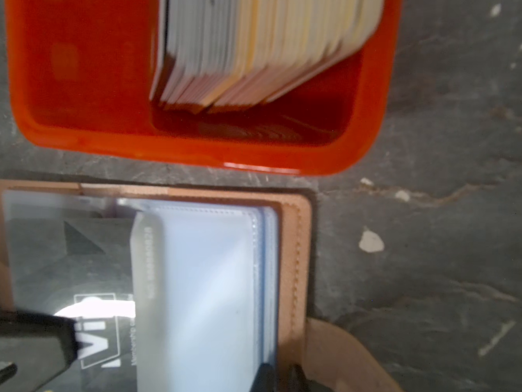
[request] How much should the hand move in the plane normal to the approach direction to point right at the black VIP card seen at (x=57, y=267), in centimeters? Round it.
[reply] 10 to the left / 2 up
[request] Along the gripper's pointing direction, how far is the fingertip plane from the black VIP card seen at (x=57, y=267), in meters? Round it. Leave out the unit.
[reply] 0.03
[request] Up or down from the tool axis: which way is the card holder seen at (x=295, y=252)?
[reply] up
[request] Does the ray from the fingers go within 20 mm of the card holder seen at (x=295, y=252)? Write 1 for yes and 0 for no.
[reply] 0
